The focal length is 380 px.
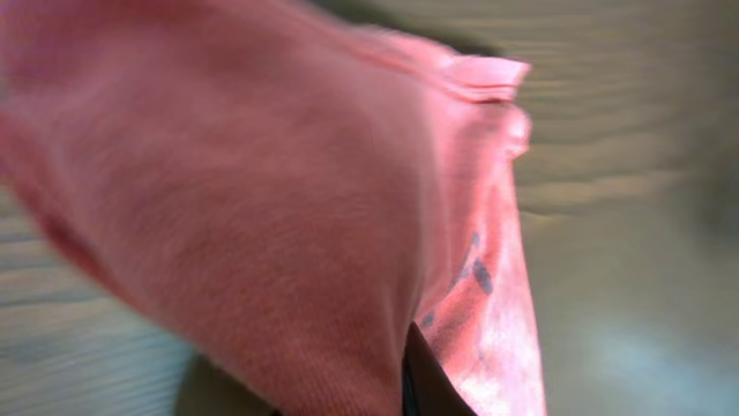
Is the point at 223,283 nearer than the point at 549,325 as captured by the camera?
Yes

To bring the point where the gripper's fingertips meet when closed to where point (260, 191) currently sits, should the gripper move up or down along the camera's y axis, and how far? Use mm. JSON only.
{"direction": "up", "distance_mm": 42}

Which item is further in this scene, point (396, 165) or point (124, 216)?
point (396, 165)

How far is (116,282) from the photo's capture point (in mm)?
156

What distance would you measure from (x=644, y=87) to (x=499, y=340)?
0.212 metres

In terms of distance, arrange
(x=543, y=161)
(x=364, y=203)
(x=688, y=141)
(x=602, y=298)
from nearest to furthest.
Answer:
(x=364, y=203) → (x=543, y=161) → (x=602, y=298) → (x=688, y=141)

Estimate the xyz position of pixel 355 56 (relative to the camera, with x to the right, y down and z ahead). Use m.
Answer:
(-0.009, -0.077, 0.189)

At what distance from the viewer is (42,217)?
0.484 feet

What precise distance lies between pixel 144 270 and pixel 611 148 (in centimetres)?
28.8

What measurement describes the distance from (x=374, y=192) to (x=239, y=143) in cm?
6.8

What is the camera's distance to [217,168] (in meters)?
0.167

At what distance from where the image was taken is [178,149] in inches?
6.37

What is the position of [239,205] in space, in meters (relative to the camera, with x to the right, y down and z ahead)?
(-0.060, -0.002, 0.169)

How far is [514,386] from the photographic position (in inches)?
8.80

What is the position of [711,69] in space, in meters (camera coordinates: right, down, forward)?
(0.270, -0.110, 0.296)

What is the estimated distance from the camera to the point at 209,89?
16.7 centimetres

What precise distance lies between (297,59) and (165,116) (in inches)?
2.54

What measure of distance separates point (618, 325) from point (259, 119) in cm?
27.2

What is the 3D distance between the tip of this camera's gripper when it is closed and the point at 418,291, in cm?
10.6

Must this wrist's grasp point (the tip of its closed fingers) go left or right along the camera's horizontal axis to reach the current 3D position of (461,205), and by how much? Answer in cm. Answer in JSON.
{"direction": "right", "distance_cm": 5.1}

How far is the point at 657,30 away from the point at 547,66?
4.44 inches

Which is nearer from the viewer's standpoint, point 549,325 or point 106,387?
point 106,387

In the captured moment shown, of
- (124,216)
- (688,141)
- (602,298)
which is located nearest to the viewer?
(124,216)

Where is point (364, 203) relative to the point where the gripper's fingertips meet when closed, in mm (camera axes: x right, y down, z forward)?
(-3, -36, 92)

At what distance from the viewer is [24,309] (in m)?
0.146

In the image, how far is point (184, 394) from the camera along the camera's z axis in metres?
0.164

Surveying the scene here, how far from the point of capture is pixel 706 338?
29.7 centimetres
